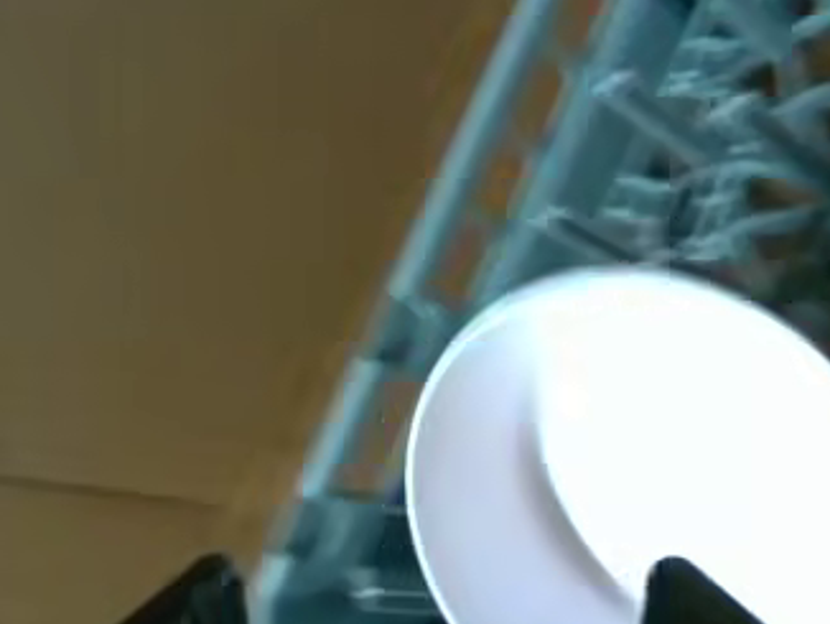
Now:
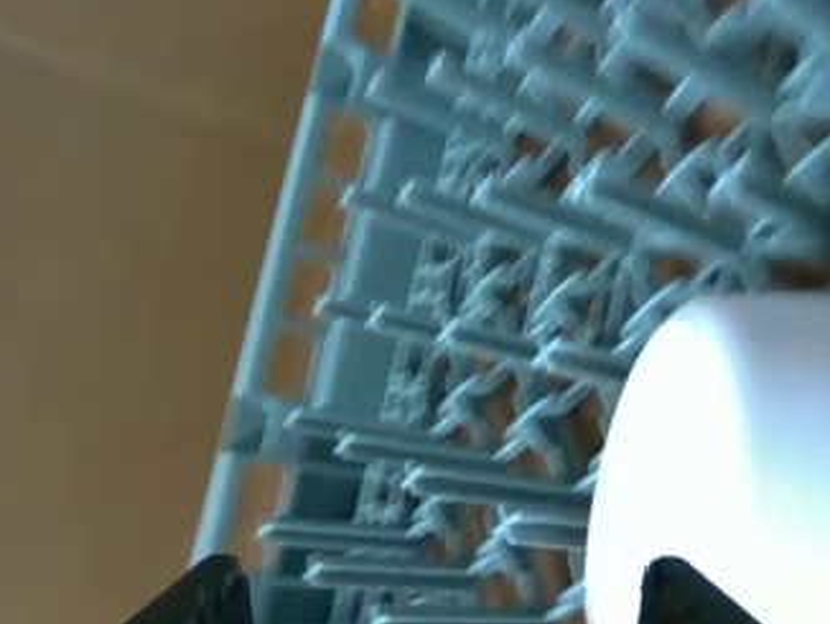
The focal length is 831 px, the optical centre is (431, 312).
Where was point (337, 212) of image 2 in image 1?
[552, 93]
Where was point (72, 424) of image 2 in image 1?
[145, 268]
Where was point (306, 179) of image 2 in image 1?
[531, 44]
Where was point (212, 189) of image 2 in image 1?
[347, 18]
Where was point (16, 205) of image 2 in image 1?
out of view
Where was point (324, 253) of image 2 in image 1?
[527, 141]
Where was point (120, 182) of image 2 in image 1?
out of view
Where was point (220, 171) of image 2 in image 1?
out of view
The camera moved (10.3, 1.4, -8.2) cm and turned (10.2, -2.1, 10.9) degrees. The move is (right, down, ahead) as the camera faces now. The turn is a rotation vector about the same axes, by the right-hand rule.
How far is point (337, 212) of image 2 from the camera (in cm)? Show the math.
Match in image 1: (552, 93)
Lens distortion: small
Without the rotation = (552, 93) rotated by (-10.2, 2.1, -10.9) degrees = (550, 223)
Parallax in x = 550 - 337 = 213 px
Pixels from centre = 550 - 431 = 119 px
Depth = (focal length · move right - pixels from centre · move ahead) / parallax = (831 · 10.3 - 119 · (-8.2)) / 213 = (8559.3 - (-975.8)) / 213 = 9535.1 / 213 = 44.8 cm
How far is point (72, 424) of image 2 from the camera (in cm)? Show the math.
Match in image 1: (145, 268)
Lens distortion: small
Without the rotation = (145, 268) rotated by (-10.2, 2.1, -10.9) degrees = (186, 468)
Parallax in x = 186 - 72 = 114 px
Pixels from centre = 186 - 431 = -245 px
Depth = (focal length · move right - pixels from centre · move ahead) / parallax = (831 · 10.3 - (-245) · (-8.2)) / 114 = (8559.3 - 2009) / 114 = 6550.3 / 114 = 57.5 cm
